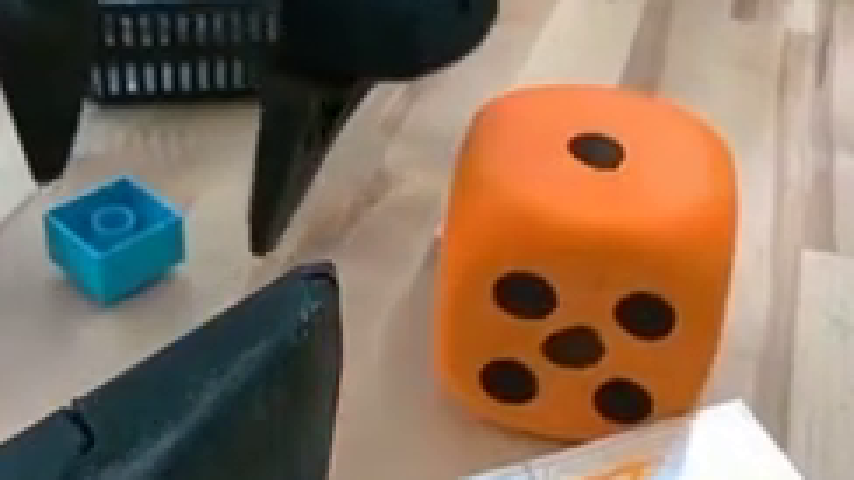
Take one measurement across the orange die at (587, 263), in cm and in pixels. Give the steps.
True size ≈ 7.9 cm
Edge pixels: (442, 244), (730, 283)
Size in the image = √((730 - 442)² + (283 - 244)²) = 291 px
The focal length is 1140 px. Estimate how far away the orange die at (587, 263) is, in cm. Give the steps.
Distance from the camera = focal length × true size / size in the image = 1140 × 7.9 / 291 = 30.9 cm
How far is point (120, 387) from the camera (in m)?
0.078
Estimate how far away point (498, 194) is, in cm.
30.4
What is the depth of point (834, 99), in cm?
53.0
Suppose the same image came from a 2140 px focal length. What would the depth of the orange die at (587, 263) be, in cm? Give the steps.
Distance from the camera = focal length × true size / size in the image = 2140 × 7.9 / 291 = 58.1 cm
